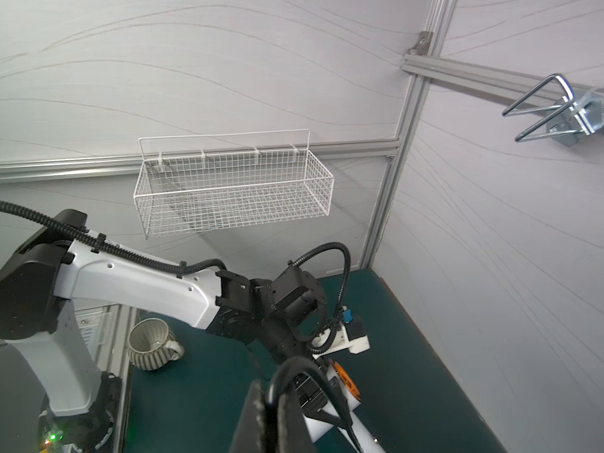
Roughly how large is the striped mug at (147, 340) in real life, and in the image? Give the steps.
Real size: about 11.0 cm
Edge pixels: (136, 324), (164, 364)
Size in pixels = sqrt((164 - 136)^2 + (364 - 324)^2) = 49 px
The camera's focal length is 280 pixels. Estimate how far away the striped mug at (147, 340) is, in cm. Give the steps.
Distance = focal length * real size / size in pixels = 280 * 11.0 / 49 = 62.9 cm
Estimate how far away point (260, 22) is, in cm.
50.4
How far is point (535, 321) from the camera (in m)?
0.50
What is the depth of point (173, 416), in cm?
58.3
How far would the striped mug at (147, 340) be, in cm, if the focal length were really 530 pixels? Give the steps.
Distance = focal length * real size / size in pixels = 530 * 11.0 / 49 = 119.0 cm
